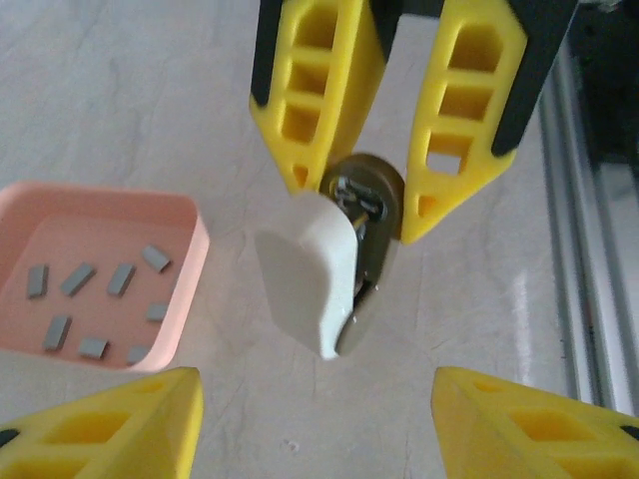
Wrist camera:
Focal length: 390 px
The distance between the lens and the staples at (78, 279) is 31 centimeters.
The estimated depth of the spot at (325, 153) from the camera is 11 centimeters.
The spot at (19, 370) is at a depth of 29 centimeters.
